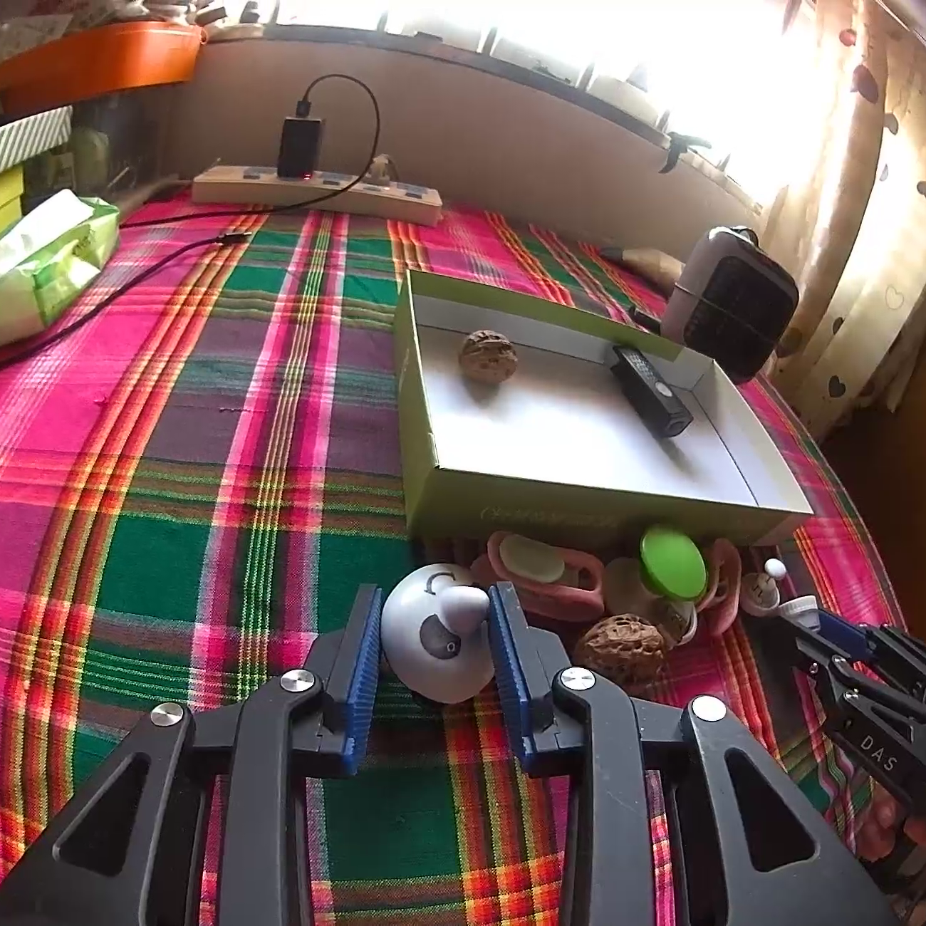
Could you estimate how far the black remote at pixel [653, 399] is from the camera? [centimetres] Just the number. 23.3
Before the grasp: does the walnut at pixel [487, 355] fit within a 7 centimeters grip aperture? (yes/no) Yes
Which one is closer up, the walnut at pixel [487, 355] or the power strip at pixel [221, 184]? walnut
